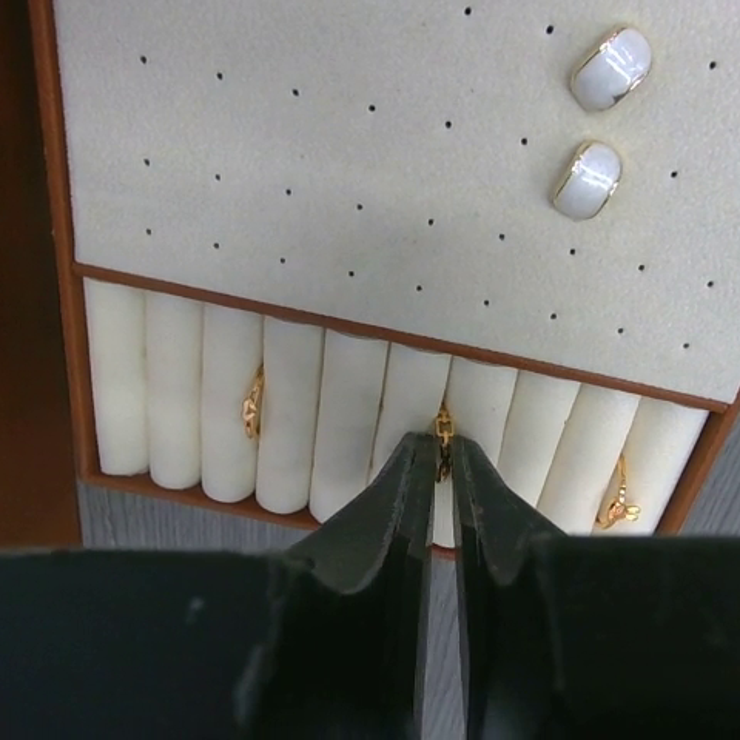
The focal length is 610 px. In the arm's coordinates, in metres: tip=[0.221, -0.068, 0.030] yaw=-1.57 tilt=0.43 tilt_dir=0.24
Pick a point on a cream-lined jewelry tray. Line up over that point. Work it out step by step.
Cream-lined jewelry tray: pixel (335, 168)
Spot straight below the gripper: (441, 447)
Gap right in the picture ≈ -0.020 m
Gap up in the picture ≈ 0.066 m
Picture right, in the arm's axes = (cos(yaw), sin(yaw)) = (cos(-1.57), sin(-1.57)) = (0.001, -1.000)
Picture up, in the arm's axes = (-sin(yaw), cos(yaw)) = (1.000, 0.001)
Move = gap right · picture right + gap up · picture up = -0.020 · (0.001, -1.000) + 0.066 · (1.000, 0.001) = (0.066, 0.020) m
Target = tip + move = (0.221, -0.068) + (0.066, 0.020) = (0.287, -0.048) m
Length of the move = √(0.066² + 0.020²) = 0.069 m
Already lined up (within 0.02 m)? 0.069 ≥ 0.02, so no
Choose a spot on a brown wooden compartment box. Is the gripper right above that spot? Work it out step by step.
Brown wooden compartment box: pixel (242, 507)
Spot straight below the gripper: (441, 447)
Gap right in the picture ≈ -0.053 m
Gap up in the picture ≈ -0.022 m
Picture right, in the arm's axes = (cos(yaw), sin(yaw)) = (cos(-1.57), sin(-1.57)) = (0.001, -1.000)
Picture up, in the arm's axes = (-sin(yaw), cos(yaw)) = (1.000, 0.001)
Move = gap right · picture right + gap up · picture up = -0.053 · (0.001, -1.000) + (-0.022) · (1.000, 0.001) = (-0.022, 0.053) m
Target = tip + move = (0.221, -0.068) + (-0.022, 0.053) = (0.199, -0.015) m
Length of the move = √((-0.022)² + 0.053²) = 0.057 m
Lined up (within 0.02 m)? 0.057 ≥ 0.02, so no
